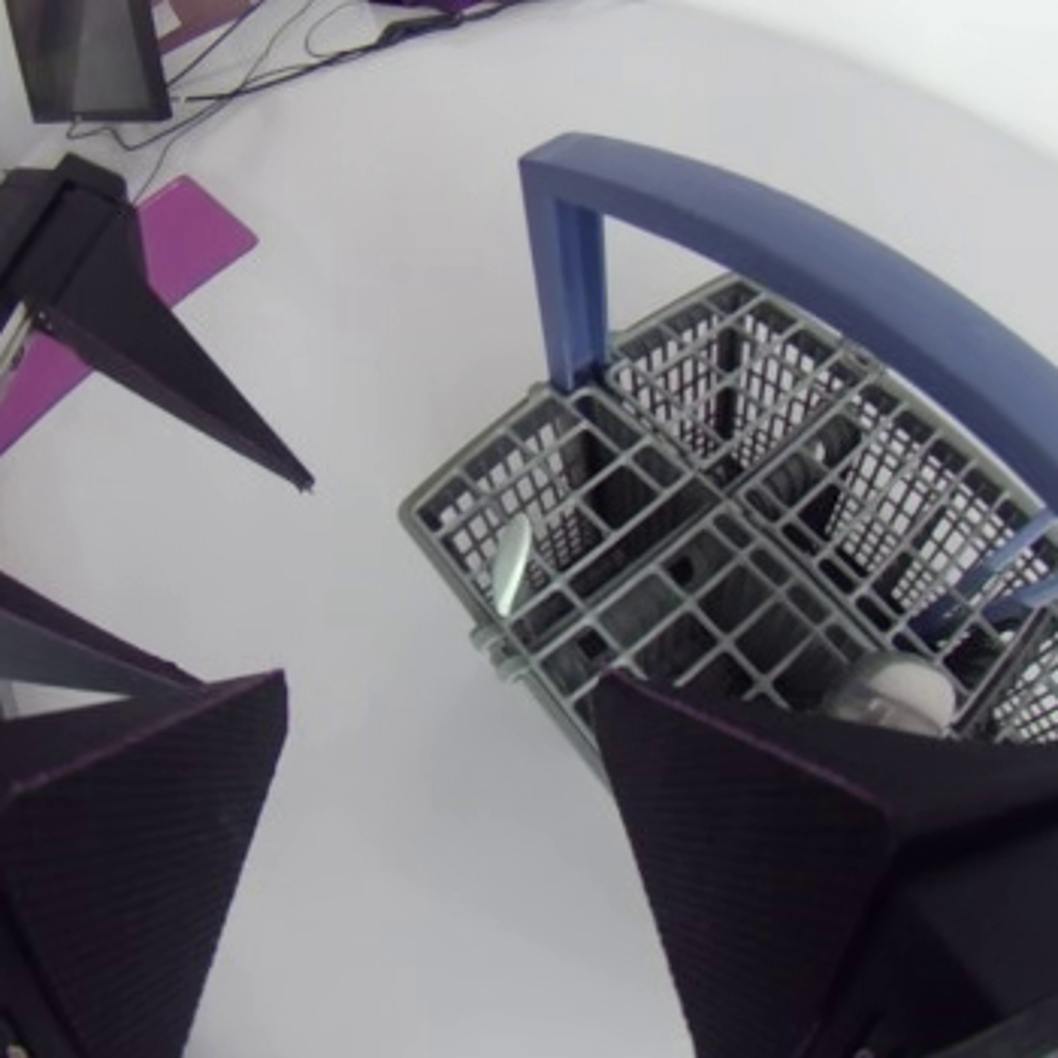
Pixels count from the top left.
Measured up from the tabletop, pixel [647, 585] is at 11.9 cm.
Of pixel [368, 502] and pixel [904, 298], pixel [368, 502] is lower.
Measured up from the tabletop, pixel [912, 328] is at 21.8 cm.
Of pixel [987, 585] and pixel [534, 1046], pixel [534, 1046] is lower.
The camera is 28.7 cm above the tabletop.
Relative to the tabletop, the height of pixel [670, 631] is 11.7 cm.
